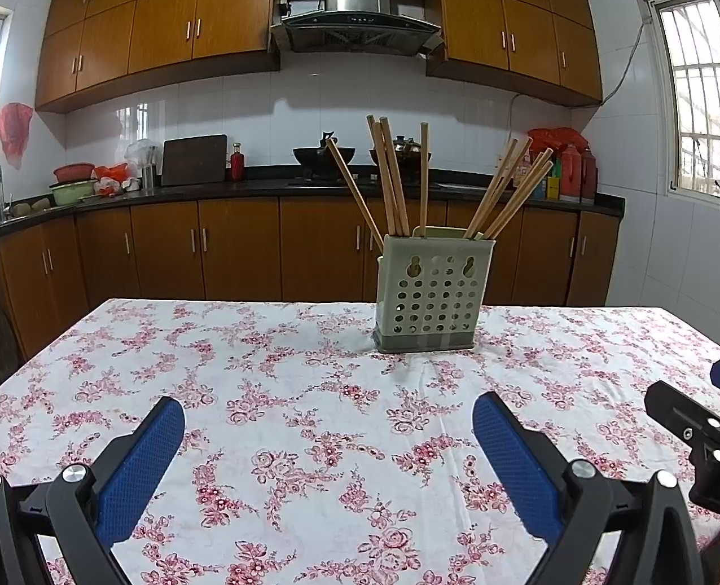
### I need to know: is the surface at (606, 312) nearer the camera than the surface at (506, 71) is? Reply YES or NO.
YES

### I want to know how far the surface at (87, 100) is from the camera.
The distance between the lens and the surface at (87, 100) is 143.8 centimetres.

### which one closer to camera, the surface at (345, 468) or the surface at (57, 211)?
The nearer to the camera, of the surface at (345, 468) and the surface at (57, 211), is the surface at (345, 468).

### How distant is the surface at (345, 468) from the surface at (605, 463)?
As the crow flies, the surface at (605, 463) to the surface at (345, 468) is 23.1 centimetres.

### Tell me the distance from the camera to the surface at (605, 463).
The distance between the lens and the surface at (605, 463) is 22.2 centimetres.

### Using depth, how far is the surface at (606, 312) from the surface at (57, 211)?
The Euclidean distance from the surface at (606, 312) to the surface at (57, 211) measures 206.0 centimetres.

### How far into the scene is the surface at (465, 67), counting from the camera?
The distance from the camera to the surface at (465, 67) is 155.0 centimetres.

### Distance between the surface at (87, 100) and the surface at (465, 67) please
The vector from the surface at (87, 100) to the surface at (465, 67) has a length of 228.6 centimetres.

